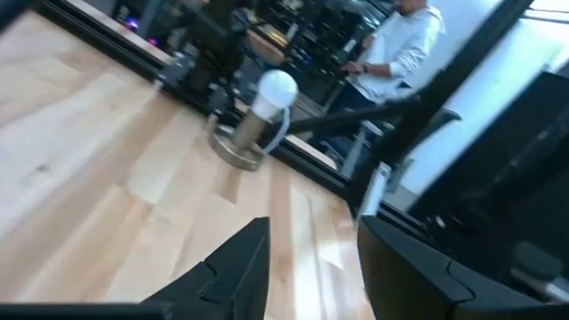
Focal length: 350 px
Operator: Is the spot at pixel (348, 163) nearer to the point the photo was taken from than the spot at pixel (321, 229)? Yes or no?
Robot: No
Operator: Using depth, how far is the spot at pixel (396, 301) from the spot at pixel (309, 44)? Report lengths in cm. Reply in plain English.
Robot: I'd say 304.2cm.
Operator: From this vantage point, how far off is the spot at pixel (309, 44)? Report lengths in cm. Reply in plain English.
Robot: I'd say 295.1cm.
Operator: When you look at this photo, can you tell me which of the two, the spot at pixel (121, 199) or the spot at pixel (383, 277), is positioned farther away from the camera that took it? Reply in plain English.
Robot: The spot at pixel (121, 199) is more distant.
Operator: I want to know how far the spot at pixel (396, 301) is from the camera. Report lengths in cm. Reply in plain English.
Robot: About 7.9cm from the camera.
Operator: At what distance from the camera does the spot at pixel (422, 14) appear? Report lengths in cm. Reply in plain English.
Robot: About 203.7cm.
Operator: Give an estimate of the distance between the spot at pixel (321, 229) and the spot at pixel (348, 163). Report lengths in cm. Reply in plain English.
Robot: It comes to 161.6cm.
